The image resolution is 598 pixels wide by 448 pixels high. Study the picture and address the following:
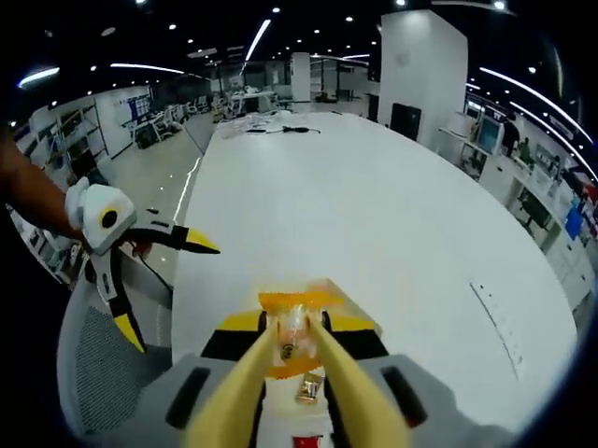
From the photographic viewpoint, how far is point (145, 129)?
3.739 metres

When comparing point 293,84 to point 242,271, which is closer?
point 242,271

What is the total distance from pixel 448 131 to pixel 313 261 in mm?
2572

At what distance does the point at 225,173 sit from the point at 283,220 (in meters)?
0.338

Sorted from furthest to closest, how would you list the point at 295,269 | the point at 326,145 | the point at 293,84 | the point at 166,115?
1. the point at 293,84
2. the point at 166,115
3. the point at 326,145
4. the point at 295,269

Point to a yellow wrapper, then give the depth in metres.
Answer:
(298, 321), 0.115 metres

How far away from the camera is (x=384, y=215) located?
0.456 metres

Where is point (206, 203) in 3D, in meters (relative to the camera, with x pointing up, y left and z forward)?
(0.062, 0.248, 0.509)

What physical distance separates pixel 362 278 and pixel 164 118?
6254 mm

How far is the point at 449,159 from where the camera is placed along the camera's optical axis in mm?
2171

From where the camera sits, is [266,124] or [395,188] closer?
[395,188]

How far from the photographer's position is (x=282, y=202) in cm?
49.9

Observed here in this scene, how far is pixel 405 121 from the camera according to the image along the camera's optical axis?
203.5 cm

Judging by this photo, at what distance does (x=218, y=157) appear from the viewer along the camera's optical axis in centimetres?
77.0

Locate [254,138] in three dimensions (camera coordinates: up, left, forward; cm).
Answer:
(45.6, 21.4, 93.8)

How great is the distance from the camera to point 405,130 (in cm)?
209.4

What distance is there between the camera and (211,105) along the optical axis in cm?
480.0

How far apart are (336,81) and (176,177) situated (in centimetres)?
527.2
